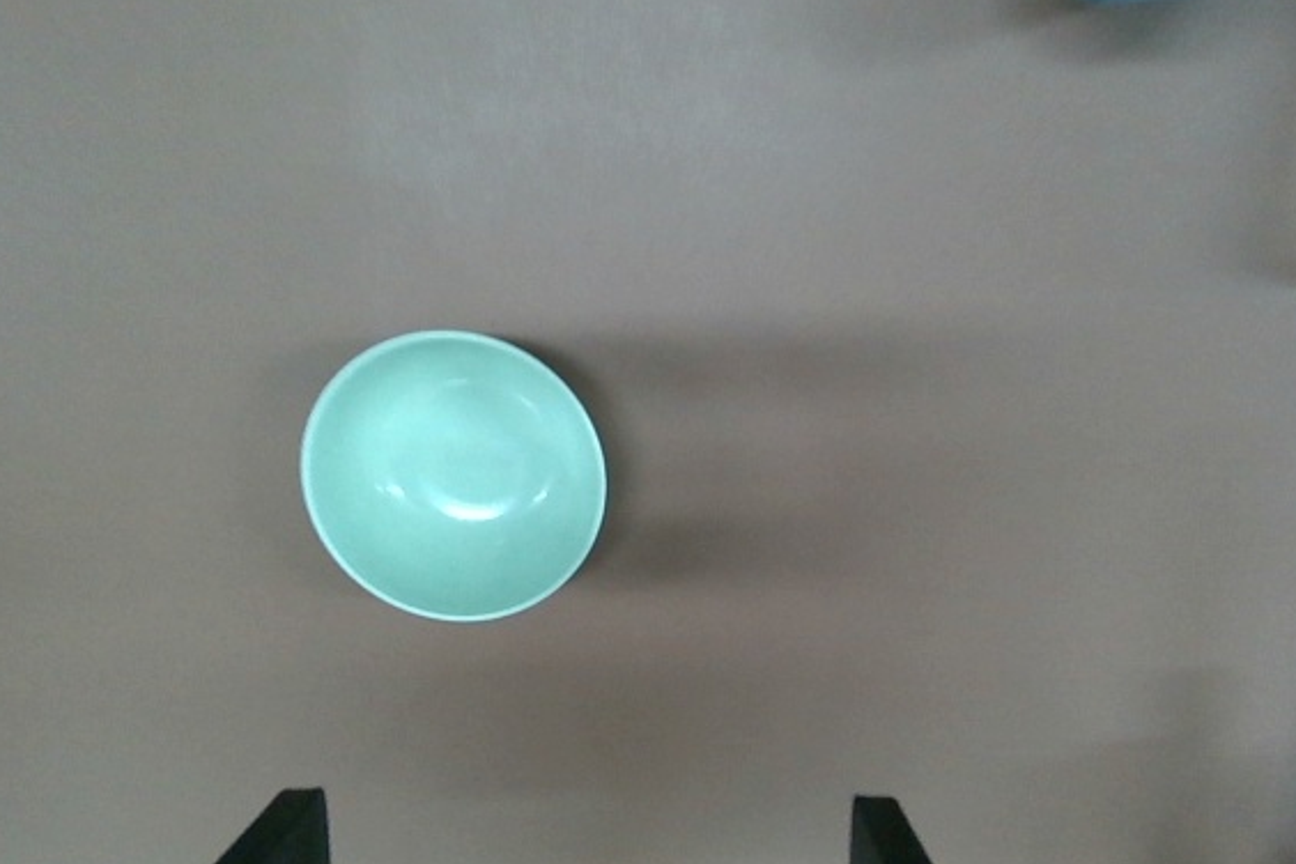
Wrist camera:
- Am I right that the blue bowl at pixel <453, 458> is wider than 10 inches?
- no
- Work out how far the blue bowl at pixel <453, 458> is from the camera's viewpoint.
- Approximately 43.7 centimeters.
